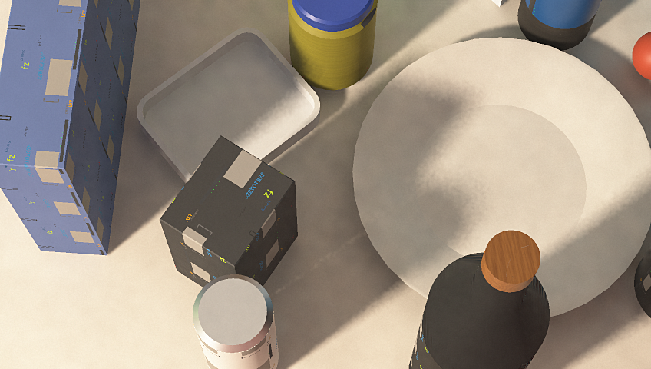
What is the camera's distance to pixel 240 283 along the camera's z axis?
908 millimetres

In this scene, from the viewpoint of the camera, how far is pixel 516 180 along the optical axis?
107.2cm

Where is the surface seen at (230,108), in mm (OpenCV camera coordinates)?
(-75, -60, 1093)

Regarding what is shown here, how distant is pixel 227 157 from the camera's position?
94.9 centimetres

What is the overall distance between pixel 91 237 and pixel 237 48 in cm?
20.5

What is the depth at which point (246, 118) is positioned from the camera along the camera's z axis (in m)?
1.09

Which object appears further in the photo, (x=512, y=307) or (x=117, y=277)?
(x=117, y=277)

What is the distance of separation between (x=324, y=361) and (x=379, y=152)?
6.56 inches

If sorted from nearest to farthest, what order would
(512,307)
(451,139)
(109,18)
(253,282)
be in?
(512,307) < (253,282) < (109,18) < (451,139)

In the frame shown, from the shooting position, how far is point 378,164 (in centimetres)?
106.3

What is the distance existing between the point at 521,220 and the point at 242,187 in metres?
0.24

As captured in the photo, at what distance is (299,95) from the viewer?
109.7cm

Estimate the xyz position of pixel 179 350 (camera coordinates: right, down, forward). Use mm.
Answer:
(-109, 123, 1029)

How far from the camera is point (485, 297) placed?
77.6 cm

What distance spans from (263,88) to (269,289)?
0.542 feet

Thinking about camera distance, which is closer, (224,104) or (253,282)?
(253,282)

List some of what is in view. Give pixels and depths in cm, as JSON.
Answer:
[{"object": "box", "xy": [231, 217], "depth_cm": 93.4}, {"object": "can", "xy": [236, 324], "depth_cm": 89.8}]

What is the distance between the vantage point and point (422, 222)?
1058mm
